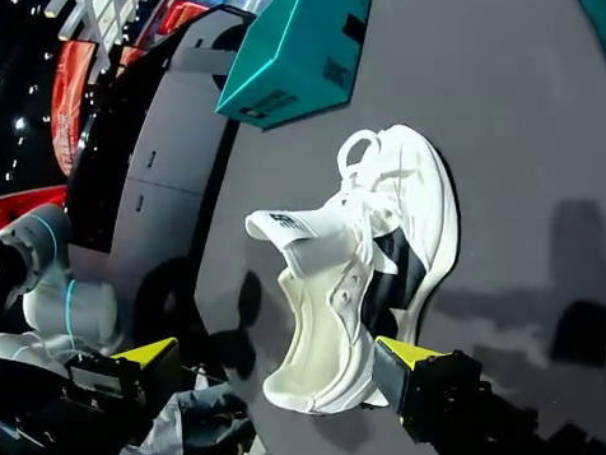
Compute the depth of the surface at (x=299, y=444) in camera coordinates. Reply in plain English.
Around 1.0 feet.
Let me know the depth of the surface at (x=380, y=379). Reply in plain English.
0.3 feet, roughly.
Compared with the surface at (x=419, y=316), is the surface at (x=153, y=226) farther from the camera? Write 1 for yes and 0 for no.
1
Estimate, in the real 3D scene, the distance from the surface at (x=380, y=379) to the surface at (x=299, y=444). Reply in plain English.
approx 1.1 feet
Work out how far the surface at (x=173, y=135) is from the camera's viewpoint. Reply in plain English.
It's roughly 7.2 feet from the lens.
please estimate depth for the surface at (x=181, y=171)
Reply in plain English.
Around 7.5 feet.
